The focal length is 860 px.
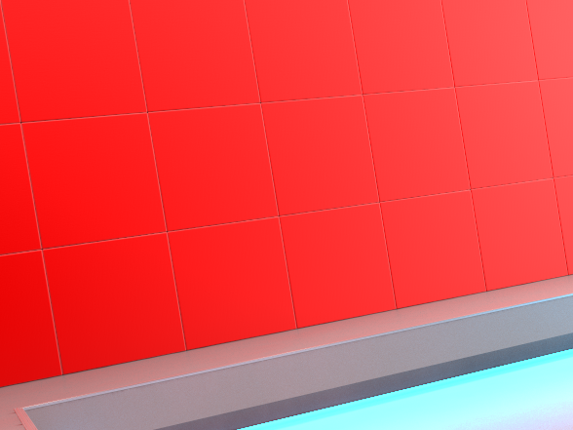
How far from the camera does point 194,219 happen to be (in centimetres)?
366

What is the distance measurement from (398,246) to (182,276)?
1.02 meters

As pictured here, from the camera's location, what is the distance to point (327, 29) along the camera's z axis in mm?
3963

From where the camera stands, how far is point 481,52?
4.25 meters

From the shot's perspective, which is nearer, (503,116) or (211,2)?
(211,2)

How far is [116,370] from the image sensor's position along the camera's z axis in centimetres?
327

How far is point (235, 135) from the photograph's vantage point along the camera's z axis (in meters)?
3.76

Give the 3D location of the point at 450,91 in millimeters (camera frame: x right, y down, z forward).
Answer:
(791, -594, 4165)

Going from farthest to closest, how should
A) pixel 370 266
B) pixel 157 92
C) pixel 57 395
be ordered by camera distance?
pixel 370 266, pixel 157 92, pixel 57 395

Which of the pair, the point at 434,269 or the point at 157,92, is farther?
the point at 434,269

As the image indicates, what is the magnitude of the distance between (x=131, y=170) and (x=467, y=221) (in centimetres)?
161

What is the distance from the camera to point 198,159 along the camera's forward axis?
369 centimetres

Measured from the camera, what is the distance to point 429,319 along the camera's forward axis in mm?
3255

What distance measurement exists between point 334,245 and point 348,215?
0.15 m

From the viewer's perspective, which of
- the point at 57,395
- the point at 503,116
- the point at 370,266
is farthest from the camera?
the point at 503,116

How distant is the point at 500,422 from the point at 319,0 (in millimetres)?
2229

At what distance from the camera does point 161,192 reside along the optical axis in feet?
11.9

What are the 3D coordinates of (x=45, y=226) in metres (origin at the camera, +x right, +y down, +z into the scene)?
(-0.94, 0.05, 3.44)

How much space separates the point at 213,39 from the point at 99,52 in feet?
1.60

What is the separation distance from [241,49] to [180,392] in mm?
1664

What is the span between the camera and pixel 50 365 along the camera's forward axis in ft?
11.1

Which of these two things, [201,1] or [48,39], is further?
[201,1]

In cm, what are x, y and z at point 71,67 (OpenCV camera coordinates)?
(-86, -58, 354)
